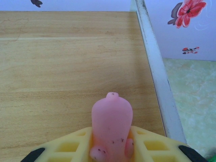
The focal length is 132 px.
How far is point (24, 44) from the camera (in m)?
0.150
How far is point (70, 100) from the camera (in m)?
0.120
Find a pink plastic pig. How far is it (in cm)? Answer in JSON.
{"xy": [111, 118], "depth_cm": 7.8}
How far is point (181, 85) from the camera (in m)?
0.517
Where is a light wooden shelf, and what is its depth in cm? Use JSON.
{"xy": [60, 67], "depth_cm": 13.7}
